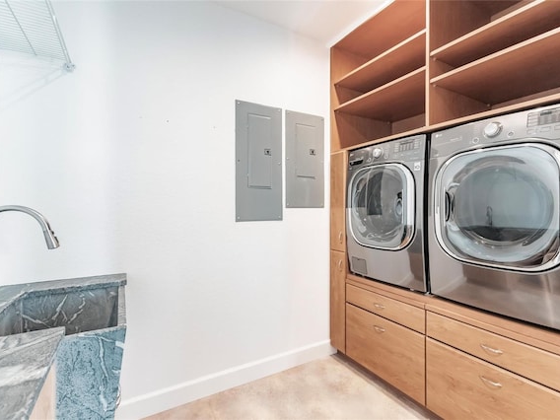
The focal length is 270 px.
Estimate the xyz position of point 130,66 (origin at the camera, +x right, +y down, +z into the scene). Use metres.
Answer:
(-0.86, -0.83, 1.62)

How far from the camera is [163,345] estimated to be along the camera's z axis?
5.58 ft

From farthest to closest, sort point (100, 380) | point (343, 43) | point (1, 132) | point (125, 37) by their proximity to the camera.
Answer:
1. point (343, 43)
2. point (125, 37)
3. point (1, 132)
4. point (100, 380)

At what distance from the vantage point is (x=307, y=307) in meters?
2.20

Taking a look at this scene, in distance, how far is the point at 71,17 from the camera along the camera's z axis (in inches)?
58.5

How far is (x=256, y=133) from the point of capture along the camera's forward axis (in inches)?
77.3

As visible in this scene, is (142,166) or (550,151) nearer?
(550,151)

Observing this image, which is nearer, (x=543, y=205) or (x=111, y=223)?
(x=543, y=205)

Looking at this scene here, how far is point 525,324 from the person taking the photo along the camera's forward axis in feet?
3.79

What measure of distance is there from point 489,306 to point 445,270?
24cm

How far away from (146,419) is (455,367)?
1.74m

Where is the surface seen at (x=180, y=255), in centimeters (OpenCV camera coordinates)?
(-62, 29, 175)

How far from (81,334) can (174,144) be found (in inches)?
44.4

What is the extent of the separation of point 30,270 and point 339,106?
7.35 ft

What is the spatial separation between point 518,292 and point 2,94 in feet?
8.36

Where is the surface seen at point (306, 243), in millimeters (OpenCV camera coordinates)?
(211, 263, 2184)

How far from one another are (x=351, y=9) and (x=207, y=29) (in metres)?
0.99

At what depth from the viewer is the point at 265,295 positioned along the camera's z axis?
2.03 meters

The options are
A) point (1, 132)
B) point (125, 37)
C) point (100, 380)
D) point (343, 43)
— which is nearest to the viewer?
point (100, 380)

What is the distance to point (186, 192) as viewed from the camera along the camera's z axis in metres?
1.76

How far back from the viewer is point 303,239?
2.17 metres

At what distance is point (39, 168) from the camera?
1.43 m
